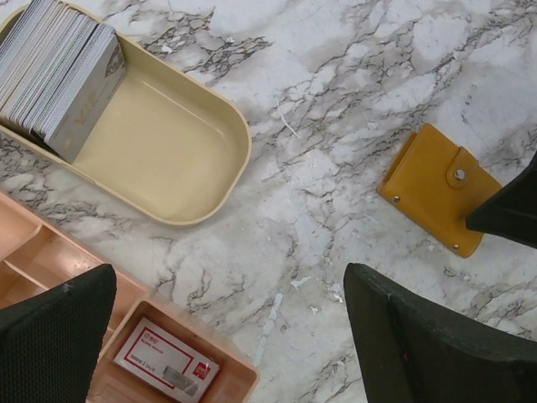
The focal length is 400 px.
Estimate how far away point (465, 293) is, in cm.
36.1
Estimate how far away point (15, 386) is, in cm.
8.4
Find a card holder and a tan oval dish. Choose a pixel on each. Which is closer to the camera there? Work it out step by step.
Card holder: at (436, 186), depth: about 34.8 cm
Tan oval dish: at (166, 150), depth: about 31.5 cm
Compare the depths: 31.5 < 34.8
Closer: tan oval dish
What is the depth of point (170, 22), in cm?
32.9
